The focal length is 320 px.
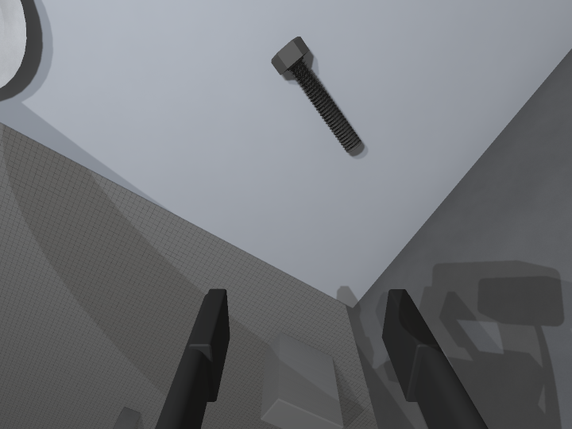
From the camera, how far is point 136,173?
37.3 centimetres

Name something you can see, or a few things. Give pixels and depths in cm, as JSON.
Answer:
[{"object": "bolt", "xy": [318, 95], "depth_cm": 32.0}]

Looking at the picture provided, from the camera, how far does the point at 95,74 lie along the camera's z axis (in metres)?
0.333

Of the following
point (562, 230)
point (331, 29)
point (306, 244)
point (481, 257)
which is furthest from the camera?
point (306, 244)

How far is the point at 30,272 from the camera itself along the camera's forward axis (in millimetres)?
1287

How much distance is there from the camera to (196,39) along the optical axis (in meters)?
0.321

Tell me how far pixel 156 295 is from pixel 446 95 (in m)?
1.291

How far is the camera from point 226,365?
1.470m

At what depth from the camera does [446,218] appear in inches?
14.32

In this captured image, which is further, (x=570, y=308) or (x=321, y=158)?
(x=321, y=158)

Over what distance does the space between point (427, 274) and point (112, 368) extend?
1.603 m

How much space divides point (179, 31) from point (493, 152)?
0.348m

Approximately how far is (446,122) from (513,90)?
7.2 centimetres

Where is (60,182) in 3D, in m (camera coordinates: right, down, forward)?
(-0.797, -0.114, 1.148)

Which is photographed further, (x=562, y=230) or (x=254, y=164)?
(x=254, y=164)

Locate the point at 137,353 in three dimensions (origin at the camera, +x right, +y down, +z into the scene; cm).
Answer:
(-66.3, 62.1, 144.5)

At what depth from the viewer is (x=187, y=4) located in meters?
0.310

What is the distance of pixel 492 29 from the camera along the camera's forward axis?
31.8 cm
